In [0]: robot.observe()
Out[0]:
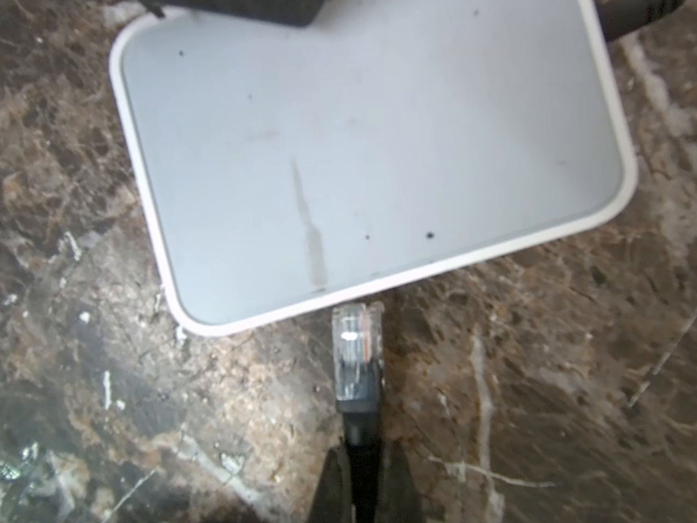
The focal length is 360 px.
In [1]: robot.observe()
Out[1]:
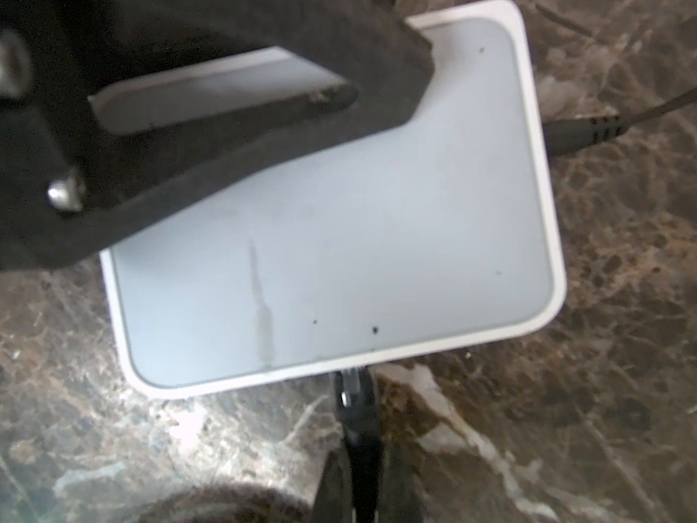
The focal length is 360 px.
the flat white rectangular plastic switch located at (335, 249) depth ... 9 cm
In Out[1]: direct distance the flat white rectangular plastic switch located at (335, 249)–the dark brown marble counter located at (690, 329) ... 10 cm
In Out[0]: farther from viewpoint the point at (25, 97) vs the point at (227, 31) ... the point at (25, 97)
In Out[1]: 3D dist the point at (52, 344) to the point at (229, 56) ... 10 cm
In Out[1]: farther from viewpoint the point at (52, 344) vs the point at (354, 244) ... the point at (52, 344)
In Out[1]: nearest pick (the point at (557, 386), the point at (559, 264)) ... the point at (559, 264)
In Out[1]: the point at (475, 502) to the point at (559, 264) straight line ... 7 cm
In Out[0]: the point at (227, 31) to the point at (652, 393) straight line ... 13 cm
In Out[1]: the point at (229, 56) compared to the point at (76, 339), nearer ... the point at (229, 56)
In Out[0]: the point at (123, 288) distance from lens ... 11 cm
